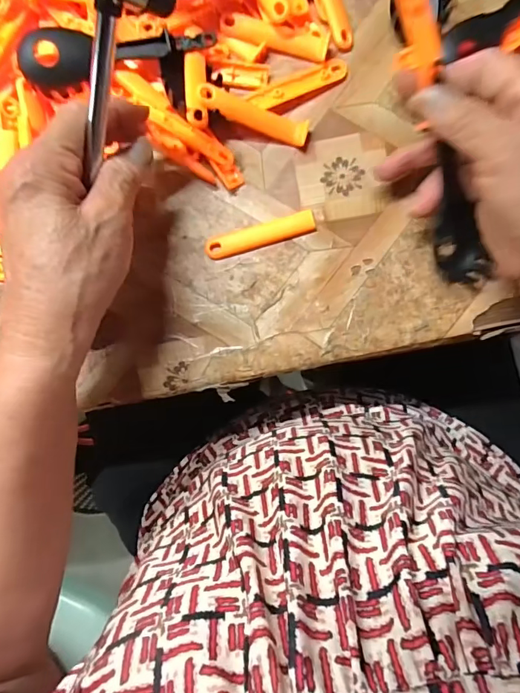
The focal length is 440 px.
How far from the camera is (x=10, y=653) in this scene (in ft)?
0.787

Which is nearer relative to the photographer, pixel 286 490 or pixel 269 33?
pixel 286 490

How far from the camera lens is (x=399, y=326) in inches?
11.61

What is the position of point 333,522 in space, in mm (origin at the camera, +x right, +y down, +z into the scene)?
(39, 92, 228)

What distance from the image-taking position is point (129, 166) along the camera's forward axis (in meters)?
0.241

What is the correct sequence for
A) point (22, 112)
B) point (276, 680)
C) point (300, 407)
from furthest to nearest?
point (300, 407) → point (22, 112) → point (276, 680)

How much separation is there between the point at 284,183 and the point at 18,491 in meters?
0.247

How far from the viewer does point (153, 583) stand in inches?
9.22

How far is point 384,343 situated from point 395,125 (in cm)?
14.8

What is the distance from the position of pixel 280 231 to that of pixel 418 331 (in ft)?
0.378

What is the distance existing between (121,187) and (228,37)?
0.503 feet

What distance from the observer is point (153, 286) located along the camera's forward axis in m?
0.303

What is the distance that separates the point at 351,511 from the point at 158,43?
319 millimetres

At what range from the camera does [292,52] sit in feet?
0.974

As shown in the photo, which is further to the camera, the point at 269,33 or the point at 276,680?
the point at 269,33

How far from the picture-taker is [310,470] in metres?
0.285

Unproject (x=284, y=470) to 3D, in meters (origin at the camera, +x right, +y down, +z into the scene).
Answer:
(0.016, 0.080, 0.280)

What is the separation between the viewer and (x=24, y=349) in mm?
212

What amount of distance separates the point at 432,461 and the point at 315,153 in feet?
0.750

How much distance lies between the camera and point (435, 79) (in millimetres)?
236

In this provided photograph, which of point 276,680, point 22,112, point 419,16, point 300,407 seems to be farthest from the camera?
point 300,407

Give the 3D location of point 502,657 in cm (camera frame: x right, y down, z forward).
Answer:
(8.9, 11.4, 15.9)

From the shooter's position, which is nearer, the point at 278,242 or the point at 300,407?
the point at 278,242
